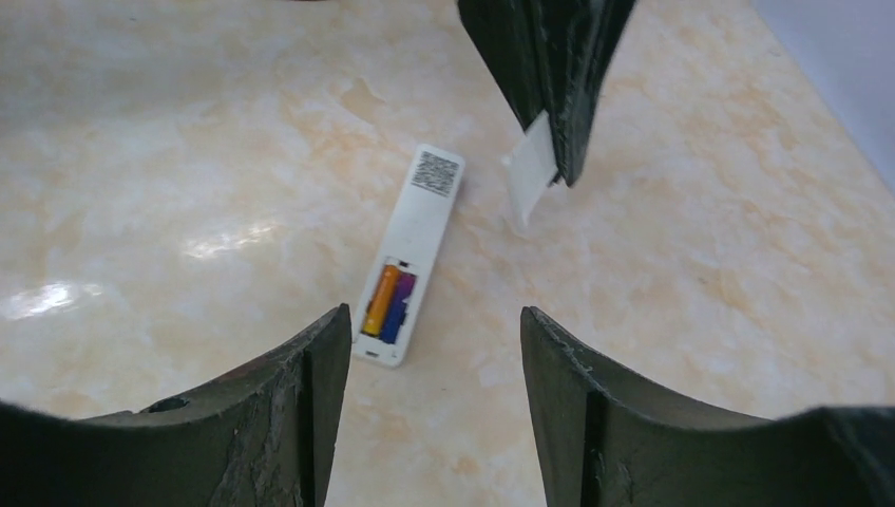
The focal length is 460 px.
Quick one: fingertip distance to the orange-brown battery?
13 centimeters

